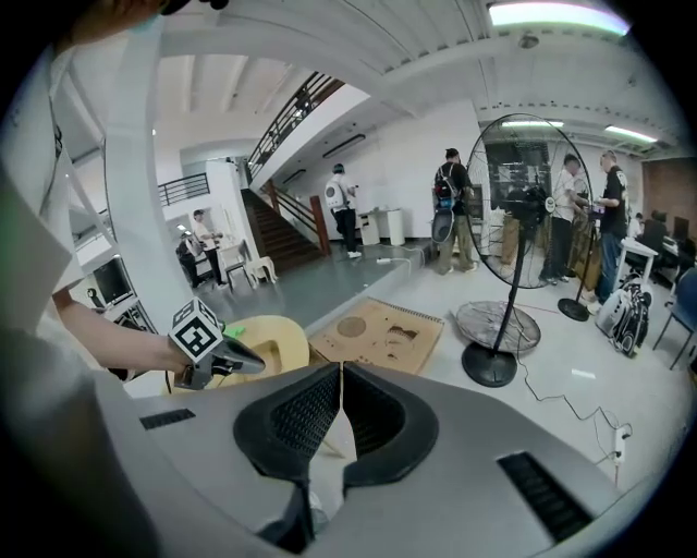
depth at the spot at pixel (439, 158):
2367 millimetres.
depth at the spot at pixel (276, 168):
3536 millimetres.
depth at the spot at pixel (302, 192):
4817 millimetres.
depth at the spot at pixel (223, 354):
237 millimetres.
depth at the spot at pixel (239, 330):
631 millimetres.
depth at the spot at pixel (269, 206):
4253 millimetres.
